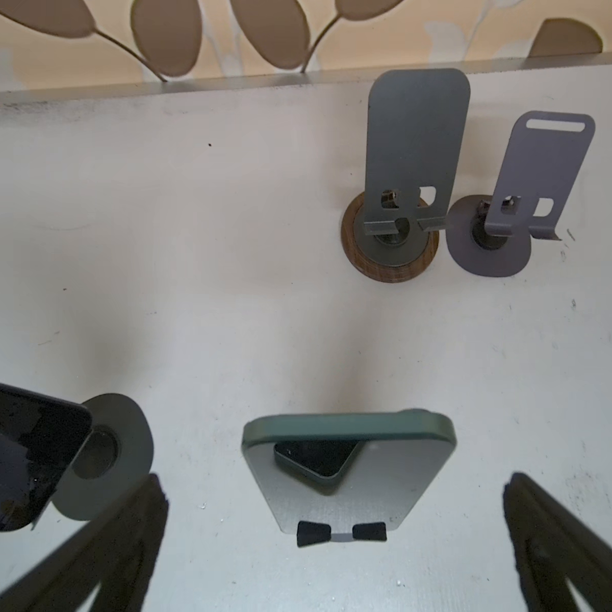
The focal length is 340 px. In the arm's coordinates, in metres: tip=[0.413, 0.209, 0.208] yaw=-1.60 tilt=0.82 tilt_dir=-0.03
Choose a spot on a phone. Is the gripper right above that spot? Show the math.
Phone: at (347, 427)
Spot straight below the gripper: (329, 457)
Error right in the image: about 0.006 m
Error up in the image: about 0.017 m
Image right, in the arm's axes = (cos(yaw), sin(yaw)) = (cos(-1.60), sin(-1.60)) = (-0.029, -1.000)
Image up, in the arm's axes = (-sin(yaw), cos(yaw)) = (1.000, -0.029)
Move = error right * image right + error up * image up = 0.006 * (-0.029, -1.000) + 0.017 * (1.000, -0.029) = (0.017, -0.006) m
New position = tip + move = (0.413, 0.209) + (0.017, -0.006) = (0.430, 0.203) m
Distance to move = sqrt(0.017^2 + (-0.006)^2) = 0.018 m
Lined up (within 0.02 m)? 0.018 < 0.02, so yes
